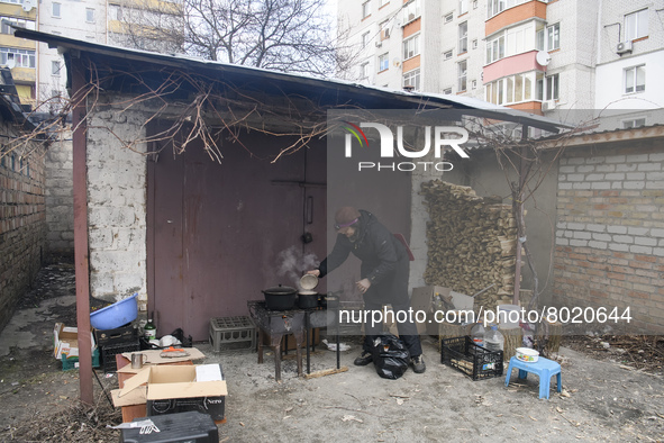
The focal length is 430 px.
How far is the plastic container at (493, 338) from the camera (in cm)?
489.8
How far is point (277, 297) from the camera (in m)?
4.535
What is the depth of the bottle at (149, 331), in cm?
500.8
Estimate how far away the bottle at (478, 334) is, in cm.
519.7
